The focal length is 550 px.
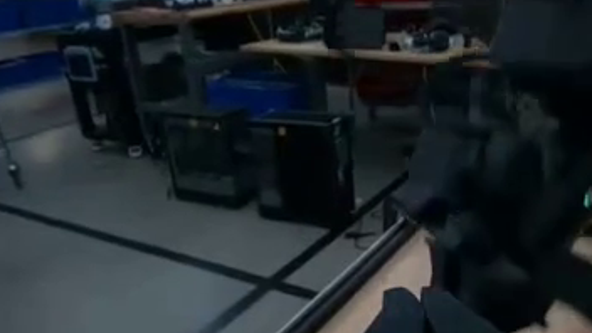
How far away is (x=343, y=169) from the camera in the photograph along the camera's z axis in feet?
8.788

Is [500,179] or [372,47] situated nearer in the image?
[500,179]

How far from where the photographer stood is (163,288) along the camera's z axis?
2326mm

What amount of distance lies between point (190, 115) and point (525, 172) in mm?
2909

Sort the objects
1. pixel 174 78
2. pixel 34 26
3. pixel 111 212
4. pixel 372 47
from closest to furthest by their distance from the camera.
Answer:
pixel 372 47
pixel 111 212
pixel 174 78
pixel 34 26

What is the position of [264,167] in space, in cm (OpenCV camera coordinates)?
(-15.1, 0.9, 285.0)

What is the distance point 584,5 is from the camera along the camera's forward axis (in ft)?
0.808

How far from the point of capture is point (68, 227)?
3.040 meters

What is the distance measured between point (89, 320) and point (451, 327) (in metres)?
2.316

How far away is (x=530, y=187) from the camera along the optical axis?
27.2 cm

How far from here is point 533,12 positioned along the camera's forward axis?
0.260m

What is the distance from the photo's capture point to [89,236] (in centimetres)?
291.6

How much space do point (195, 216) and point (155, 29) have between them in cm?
158.3

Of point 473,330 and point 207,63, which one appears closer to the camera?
point 473,330

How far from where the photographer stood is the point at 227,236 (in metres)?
2.741

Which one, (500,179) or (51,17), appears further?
(51,17)

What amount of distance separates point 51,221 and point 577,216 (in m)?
3.268

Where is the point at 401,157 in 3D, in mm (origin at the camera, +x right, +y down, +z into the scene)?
(680, -58, 3471)

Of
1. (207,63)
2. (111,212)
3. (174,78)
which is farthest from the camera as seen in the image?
(174,78)

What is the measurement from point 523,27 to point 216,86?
3442 mm

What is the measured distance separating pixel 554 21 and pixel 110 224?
301.7cm

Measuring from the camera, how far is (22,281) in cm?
253.5

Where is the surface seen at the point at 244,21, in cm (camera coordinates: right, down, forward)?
(-33.4, -98.4, 389.4)
